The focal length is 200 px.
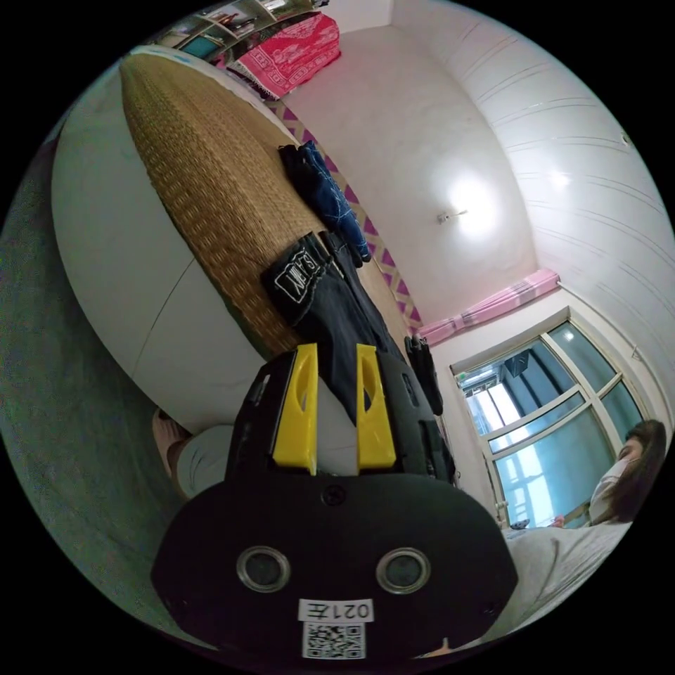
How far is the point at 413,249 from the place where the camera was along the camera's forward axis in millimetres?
2044

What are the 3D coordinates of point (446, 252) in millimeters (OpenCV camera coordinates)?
(1230, -1053, 1994)

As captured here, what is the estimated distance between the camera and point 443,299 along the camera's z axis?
2.32m

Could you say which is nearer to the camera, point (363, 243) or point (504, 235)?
point (363, 243)

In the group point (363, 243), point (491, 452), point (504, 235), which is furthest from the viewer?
point (504, 235)

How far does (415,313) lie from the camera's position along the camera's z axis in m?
2.48

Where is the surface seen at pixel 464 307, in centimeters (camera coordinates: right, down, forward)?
(163.0, -45.7, 232.2)

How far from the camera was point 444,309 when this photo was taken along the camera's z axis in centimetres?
238.5

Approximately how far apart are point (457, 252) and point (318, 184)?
2.26 m

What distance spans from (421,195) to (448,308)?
1429 millimetres

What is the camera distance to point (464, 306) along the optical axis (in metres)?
2.32

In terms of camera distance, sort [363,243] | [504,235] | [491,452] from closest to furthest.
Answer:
[363,243], [491,452], [504,235]

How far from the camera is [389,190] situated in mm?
1710

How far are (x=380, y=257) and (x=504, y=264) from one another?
1667 mm

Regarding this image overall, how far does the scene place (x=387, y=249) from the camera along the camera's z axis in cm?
207.3

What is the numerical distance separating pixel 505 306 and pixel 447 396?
1.39 m

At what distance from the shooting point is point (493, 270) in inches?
78.18

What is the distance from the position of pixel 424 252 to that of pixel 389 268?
1.486 feet

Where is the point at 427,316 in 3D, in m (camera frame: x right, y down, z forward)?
(1.130, -0.344, 2.475)

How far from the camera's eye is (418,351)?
90.3 centimetres

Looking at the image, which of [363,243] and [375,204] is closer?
[363,243]

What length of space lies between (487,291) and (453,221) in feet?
3.37
